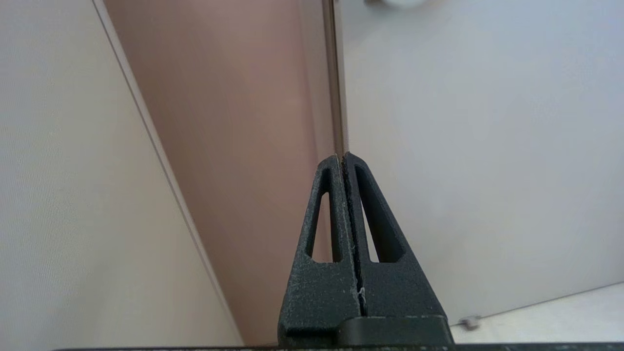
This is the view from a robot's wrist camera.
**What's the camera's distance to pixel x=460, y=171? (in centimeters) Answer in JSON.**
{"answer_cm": 59.5}

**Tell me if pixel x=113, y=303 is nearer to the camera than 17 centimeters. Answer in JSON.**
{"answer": false}

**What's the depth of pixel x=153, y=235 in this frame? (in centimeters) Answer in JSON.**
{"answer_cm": 42.2}

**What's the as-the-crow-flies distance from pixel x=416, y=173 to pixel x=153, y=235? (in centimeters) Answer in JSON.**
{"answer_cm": 44.0}

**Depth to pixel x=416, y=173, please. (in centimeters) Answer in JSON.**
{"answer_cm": 58.1}

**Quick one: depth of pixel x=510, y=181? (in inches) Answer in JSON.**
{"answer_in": 24.6}

